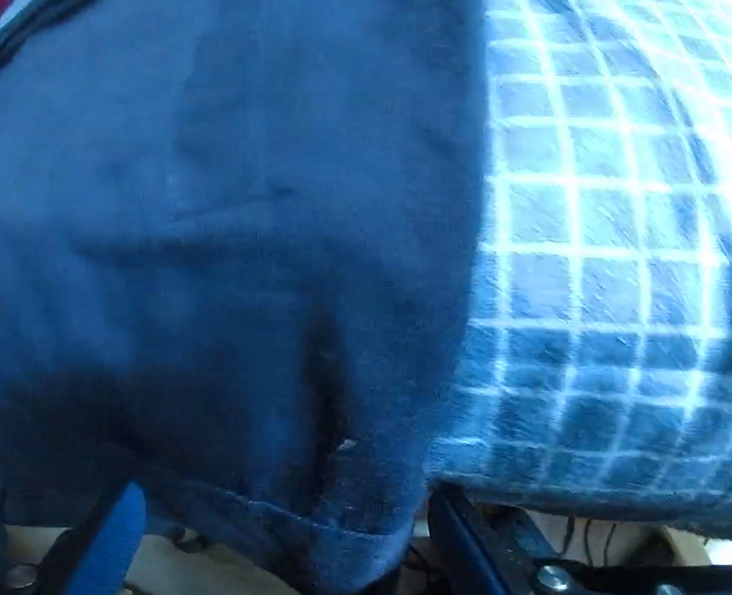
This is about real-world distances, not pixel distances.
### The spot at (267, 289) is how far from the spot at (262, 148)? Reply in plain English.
I'd say 3.0 centimetres.

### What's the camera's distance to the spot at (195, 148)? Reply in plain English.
The depth is 9.8 centimetres.

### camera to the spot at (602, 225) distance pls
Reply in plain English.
About 7.4 centimetres from the camera.

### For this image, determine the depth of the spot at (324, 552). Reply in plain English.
I'd estimate 9.0 centimetres.

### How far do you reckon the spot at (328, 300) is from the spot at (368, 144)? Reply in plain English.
3.1 centimetres or so.

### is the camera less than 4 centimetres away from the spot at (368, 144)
no

